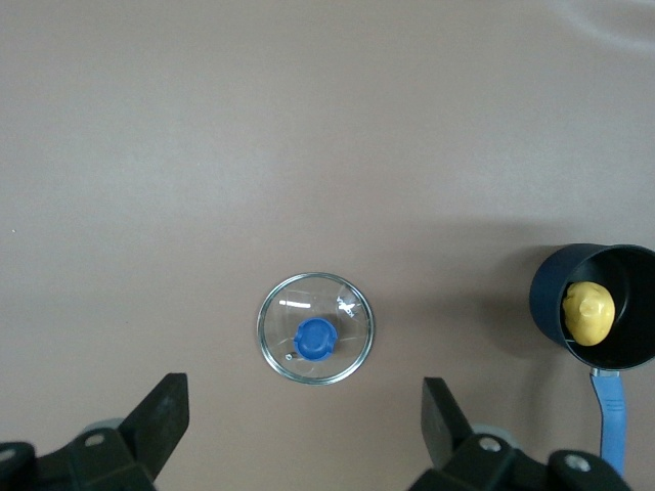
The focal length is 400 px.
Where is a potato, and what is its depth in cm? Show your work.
Position in the image: (588, 312)
Edges: (588, 281), (588, 346)
Span in the image = 346 - 281 = 65 px
True span ≈ 8.8 cm
Distance = focal length · true span / span in the image = 400 · 8.8 / 65 = 54.2 cm
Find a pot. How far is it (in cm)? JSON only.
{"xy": [548, 297], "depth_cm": 53.9}
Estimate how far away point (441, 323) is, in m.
0.59
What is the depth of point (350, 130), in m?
0.56
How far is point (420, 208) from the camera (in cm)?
57.8
